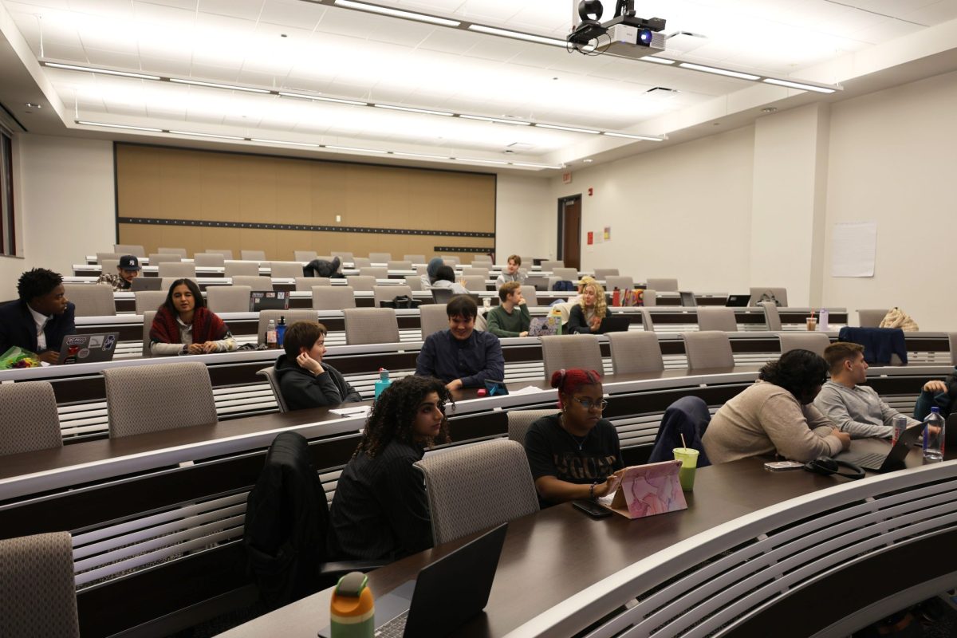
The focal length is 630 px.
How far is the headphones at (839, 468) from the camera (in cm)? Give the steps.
Opposite edges: (805, 464), (865, 474)
Actual size across the view ~ 23.8 cm
Size in the image = sqrt((865 - 805)**2 + (474 - 464)**2) = 61 px
Depth = focal length * actual size / size in the image = 630 * 23.8 / 61 = 245.8 cm
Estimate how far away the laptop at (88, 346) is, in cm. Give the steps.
Opposite edges: (60, 350), (116, 347)
Actual size across the view ~ 33.8 cm
Size in the image = sqrt((116 - 60)**2 + (350 - 347)**2) = 56 px
Depth = focal length * actual size / size in the image = 630 * 33.8 / 56 = 380.2 cm
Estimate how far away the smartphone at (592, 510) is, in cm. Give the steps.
Opposite edges: (572, 502), (611, 514)
Actual size across the view ~ 13.2 cm
Size in the image = sqrt((611 - 572)**2 + (514 - 502)**2) = 41 px
Depth = focal length * actual size / size in the image = 630 * 13.2 / 41 = 202.8 cm
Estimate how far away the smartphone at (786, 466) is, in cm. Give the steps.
Opposite edges: (764, 467), (803, 464)
Actual size across the view ~ 15.8 cm
Size in the image = sqrt((803 - 764)**2 + (467 - 464)**2) = 39 px
Depth = focal length * actual size / size in the image = 630 * 15.8 / 39 = 255.2 cm
